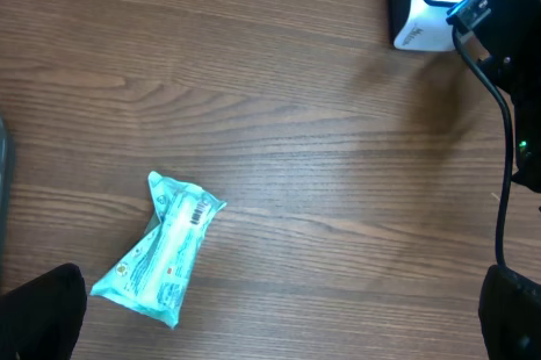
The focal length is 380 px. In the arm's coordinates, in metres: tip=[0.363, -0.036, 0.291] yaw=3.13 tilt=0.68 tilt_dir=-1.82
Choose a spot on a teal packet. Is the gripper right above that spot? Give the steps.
Teal packet: at (144, 283)
Where the gripper would land: (220, 243)
Error right in the picture: about -0.067 m
Error up in the picture: about -0.034 m
Picture right, in the arm's axes = (cos(yaw), sin(yaw)) = (cos(3.13), sin(3.13)) = (-1.000, 0.012)
Picture up, in the arm's axes = (-sin(yaw), cos(yaw)) = (-0.012, -1.000)
Move = error right * picture right + error up * picture up = -0.067 * (-1.000, 0.012) + (-0.034) * (-0.012, -1.000) = (0.067, 0.033) m
Goal = tip + move = (0.363, -0.036) + (0.067, 0.033) = (0.430, -0.003) m
Length of the move = sqrt(0.067^2 + 0.033^2) = 0.075 m
Lined up (within 0.02 m)? 0.075 >= 0.02, so no
